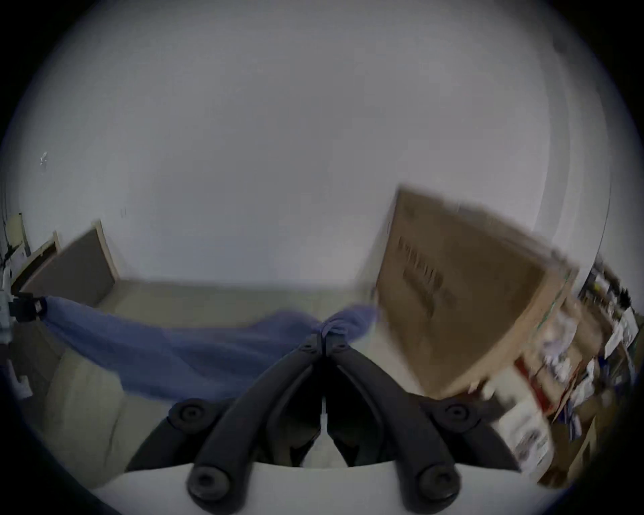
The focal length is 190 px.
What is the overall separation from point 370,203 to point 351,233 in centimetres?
15.3

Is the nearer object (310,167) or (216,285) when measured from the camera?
(310,167)

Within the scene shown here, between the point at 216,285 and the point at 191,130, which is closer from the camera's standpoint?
the point at 191,130

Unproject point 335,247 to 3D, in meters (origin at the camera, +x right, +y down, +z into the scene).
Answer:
(0.058, -0.045, 0.809)

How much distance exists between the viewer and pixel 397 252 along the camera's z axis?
663 mm

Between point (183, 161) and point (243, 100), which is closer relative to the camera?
point (243, 100)

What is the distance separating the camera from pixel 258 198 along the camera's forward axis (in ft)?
2.15

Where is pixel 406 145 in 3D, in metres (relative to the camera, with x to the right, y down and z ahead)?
(0.328, -0.438, 0.612)

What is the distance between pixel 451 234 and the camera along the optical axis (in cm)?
39.2

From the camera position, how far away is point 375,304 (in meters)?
0.75

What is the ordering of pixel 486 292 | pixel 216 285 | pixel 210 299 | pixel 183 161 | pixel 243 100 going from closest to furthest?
pixel 486 292, pixel 243 100, pixel 183 161, pixel 210 299, pixel 216 285

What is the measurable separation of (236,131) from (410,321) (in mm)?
861

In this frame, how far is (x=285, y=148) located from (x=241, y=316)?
0.62m

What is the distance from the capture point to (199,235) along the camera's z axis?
688 millimetres

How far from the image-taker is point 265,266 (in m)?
0.81

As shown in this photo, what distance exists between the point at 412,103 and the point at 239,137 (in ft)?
2.16

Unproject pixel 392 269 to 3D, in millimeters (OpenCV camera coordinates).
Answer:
(273, 43, 698)

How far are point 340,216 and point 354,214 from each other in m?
0.06

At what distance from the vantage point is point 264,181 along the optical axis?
0.63 metres

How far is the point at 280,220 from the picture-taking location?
2.342 feet

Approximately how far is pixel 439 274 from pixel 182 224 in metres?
0.93

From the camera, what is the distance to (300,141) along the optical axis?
575 millimetres

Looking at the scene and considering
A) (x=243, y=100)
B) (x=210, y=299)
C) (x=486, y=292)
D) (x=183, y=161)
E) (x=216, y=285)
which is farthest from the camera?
(x=216, y=285)
